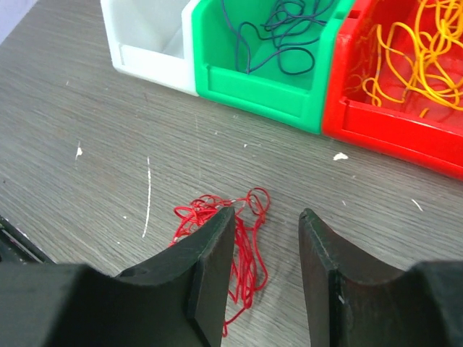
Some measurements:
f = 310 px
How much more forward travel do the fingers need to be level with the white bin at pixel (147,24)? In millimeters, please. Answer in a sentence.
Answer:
The approach-axis offset between the TCP and the white bin at pixel (147,24) is 257 millimeters.
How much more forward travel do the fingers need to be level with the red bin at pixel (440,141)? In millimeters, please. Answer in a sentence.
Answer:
The approach-axis offset between the TCP and the red bin at pixel (440,141) is 51 millimeters.
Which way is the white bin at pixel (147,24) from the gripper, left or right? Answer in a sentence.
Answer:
Relative to the gripper, the white bin at pixel (147,24) is on the left.
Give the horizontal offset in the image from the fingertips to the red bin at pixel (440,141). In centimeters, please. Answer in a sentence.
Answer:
The left-right offset of the red bin at pixel (440,141) with respect to the end effector is 10.2 centimeters right.
